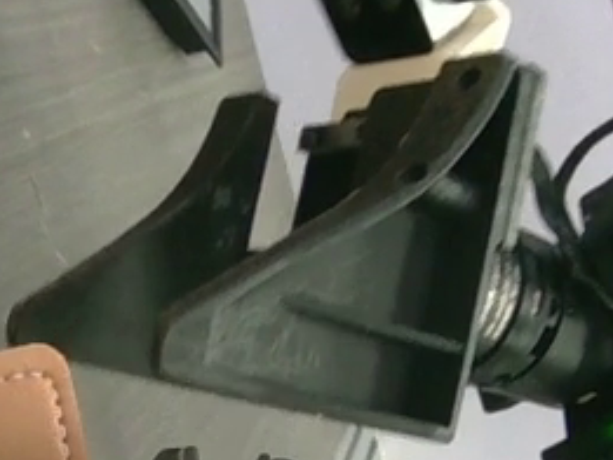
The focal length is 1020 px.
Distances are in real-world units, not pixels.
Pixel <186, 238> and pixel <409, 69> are 88 mm apart.
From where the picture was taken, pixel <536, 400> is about 362 mm away.
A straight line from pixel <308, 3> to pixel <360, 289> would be 550 mm long.
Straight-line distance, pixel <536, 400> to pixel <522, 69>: 139 mm.
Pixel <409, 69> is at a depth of 328 mm.
